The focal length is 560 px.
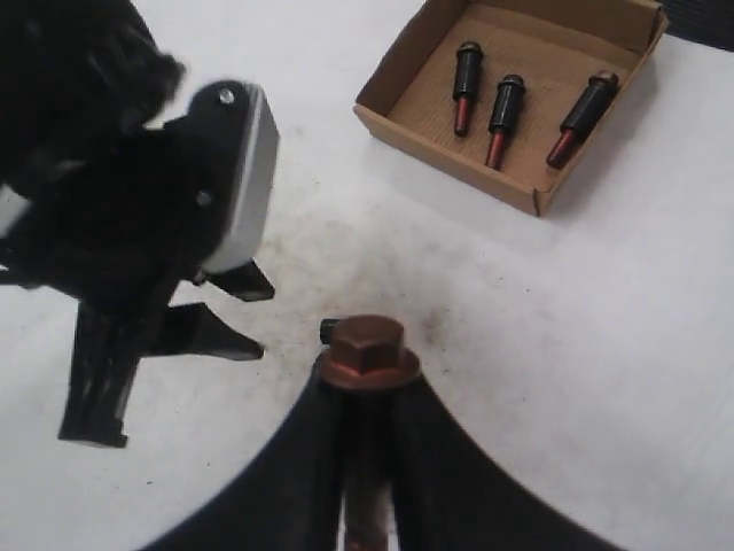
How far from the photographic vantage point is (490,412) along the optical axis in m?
0.346

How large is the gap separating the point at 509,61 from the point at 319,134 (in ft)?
0.524

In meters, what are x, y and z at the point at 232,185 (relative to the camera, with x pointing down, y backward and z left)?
(-0.022, -0.196, 0.047)

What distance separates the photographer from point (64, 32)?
0.175 meters

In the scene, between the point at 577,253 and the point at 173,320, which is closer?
the point at 173,320

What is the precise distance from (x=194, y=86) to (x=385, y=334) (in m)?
0.488

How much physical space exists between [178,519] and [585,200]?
34.8 centimetres

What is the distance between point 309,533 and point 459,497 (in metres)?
0.020

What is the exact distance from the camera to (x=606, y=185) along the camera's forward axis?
376 mm

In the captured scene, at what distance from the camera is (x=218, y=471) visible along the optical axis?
0.387 m

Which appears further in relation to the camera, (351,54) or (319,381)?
(351,54)

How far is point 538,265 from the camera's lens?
0.370 meters

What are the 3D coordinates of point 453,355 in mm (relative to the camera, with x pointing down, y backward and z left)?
(69, -366, -55)

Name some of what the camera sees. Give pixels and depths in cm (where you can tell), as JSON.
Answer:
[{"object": "cardboard box", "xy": [453, 149]}, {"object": "brown bolt", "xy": [367, 350], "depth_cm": 10.0}]

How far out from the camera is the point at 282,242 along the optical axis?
43.8 centimetres

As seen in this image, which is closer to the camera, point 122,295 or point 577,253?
point 122,295

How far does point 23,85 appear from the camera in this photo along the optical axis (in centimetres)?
17.1

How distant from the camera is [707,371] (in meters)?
0.319
